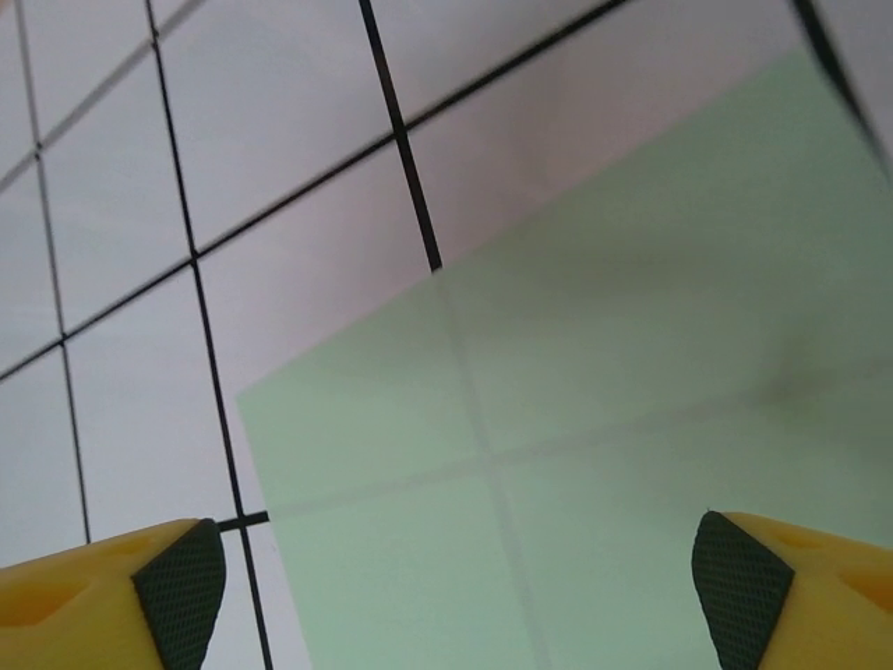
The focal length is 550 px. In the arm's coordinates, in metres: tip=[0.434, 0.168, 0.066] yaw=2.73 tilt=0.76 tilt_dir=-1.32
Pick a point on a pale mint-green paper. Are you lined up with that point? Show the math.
Pale mint-green paper: pixel (494, 464)
Where the gripper would land, going straight down: (561, 497)
Gap right in the image ≈ -0.018 m
Gap up in the image ≈ 0.007 m
Image right, in the arm's axes = (cos(yaw), sin(yaw)) = (cos(2.73), sin(2.73)) = (-0.916, 0.400)
Image up, in the arm's axes = (-sin(yaw), cos(yaw)) = (-0.400, -0.916)
Move = gap right × image right + gap up × image up = -0.018 × (-0.916, 0.400) + 0.007 × (-0.400, -0.916) = (0.014, -0.014) m
Goal = tip + move = (0.434, 0.168) + (0.014, -0.014) = (0.448, 0.154) m
Length of the move = √(0.014² + (-0.014)²) = 0.01980 m
Lined up (within 0.02 m)? 0.01980 < 0.02, so yes
